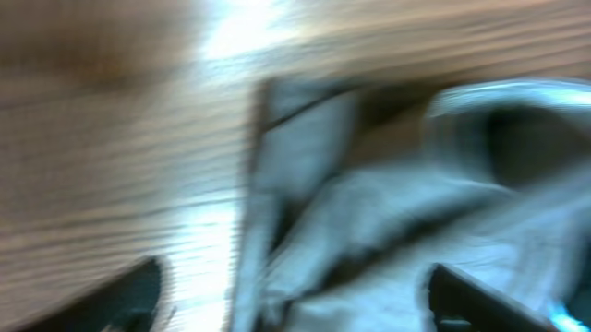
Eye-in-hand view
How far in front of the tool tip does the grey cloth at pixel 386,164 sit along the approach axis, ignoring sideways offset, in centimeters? 7.9
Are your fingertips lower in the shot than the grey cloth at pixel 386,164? yes
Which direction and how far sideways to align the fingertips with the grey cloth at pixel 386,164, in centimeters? 5.0 to the right
